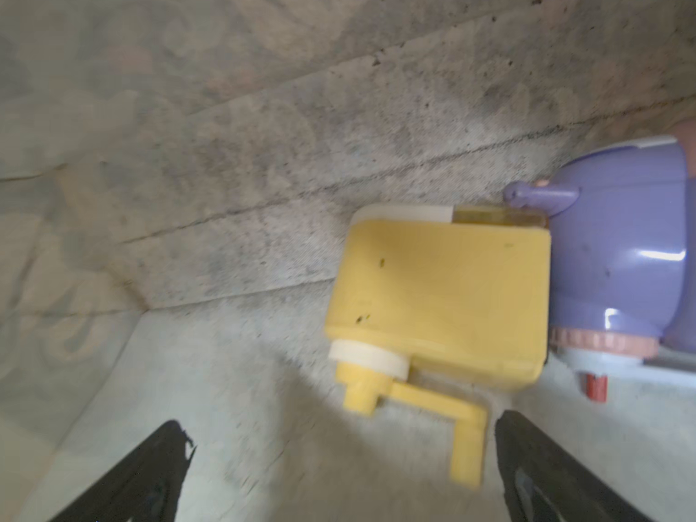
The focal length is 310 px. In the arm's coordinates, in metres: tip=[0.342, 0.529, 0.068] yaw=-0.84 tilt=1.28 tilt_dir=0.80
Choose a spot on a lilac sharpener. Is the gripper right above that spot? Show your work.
Lilac sharpener: at (629, 257)
Spot straight below the gripper: (343, 471)
Error right in the picture ≈ 0.114 m
Error up in the picture ≈ 0.047 m
Picture right, in the arm's axes = (cos(yaw), sin(yaw)) = (cos(-0.84), sin(-0.84)) = (0.667, -0.745)
Picture up, in the arm's axes = (-sin(yaw), cos(yaw)) = (0.745, 0.667)
Move = error right × picture right + error up × picture up = 0.114 × (0.667, -0.745) + 0.047 × (0.745, 0.667) = (0.111, -0.054) m
Target = tip + move = (0.342, 0.529) + (0.111, -0.054) = (0.453, 0.475) m
Distance to move = √(0.111² + (-0.054)²) = 0.123 m
Lined up (within 0.02 m)? 0.123 ≥ 0.02, so no
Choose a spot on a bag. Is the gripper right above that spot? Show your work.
Bag: at (240, 138)
Spot straight below the gripper: (343, 471)
Error right in the picture ≈ -0.041 m
Error up in the picture ≈ 0.150 m
Picture right, in the arm's axes = (cos(yaw), sin(yaw)) = (cos(-0.84), sin(-0.84)) = (0.667, -0.745)
Picture up, in the arm's axes = (-sin(yaw), cos(yaw)) = (0.745, 0.667)
Move = error right × picture right + error up × picture up = -0.041 × (0.667, -0.745) + 0.150 × (0.745, 0.667) = (0.084, 0.131) m
Target = tip + move = (0.342, 0.529) + (0.084, 0.131) = (0.426, 0.660) m
Distance to move = √(0.084² + 0.131²) = 0.156 m
Lined up (within 0.02 m)? 0.156 ≥ 0.02, so no
